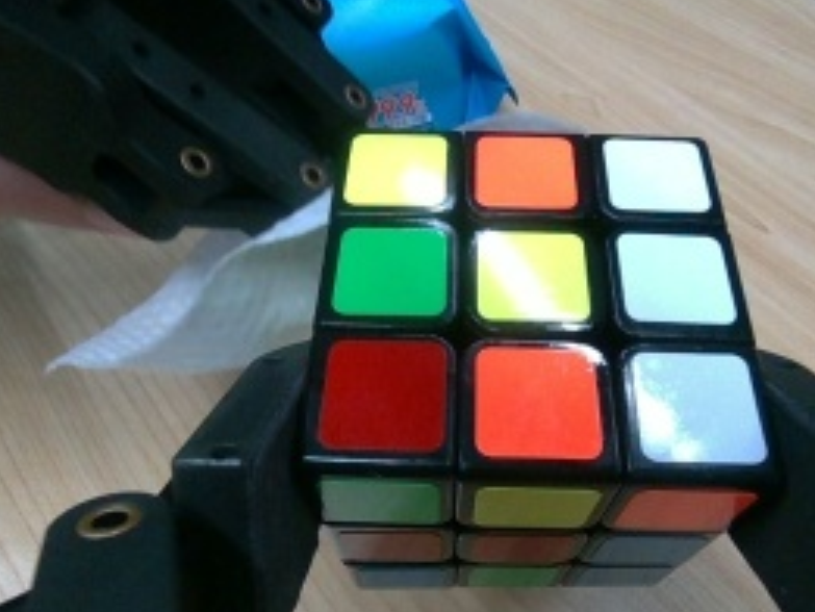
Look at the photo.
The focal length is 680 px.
- If the robot picked up the scrambled puzzle cube at (526, 316) and carried it to the tissue, would that object end up farther from the camera or closer to it than where it started?
A: farther B: closer
- A
- In comparison with the tissue, is the scrambled puzzle cube at (526, 316) positioned left or right in the photo?
A: left B: right
- B
- From this view, does the scrambled puzzle cube at (526, 316) appear narrower than 6.4cm?
A: No B: Yes
- B
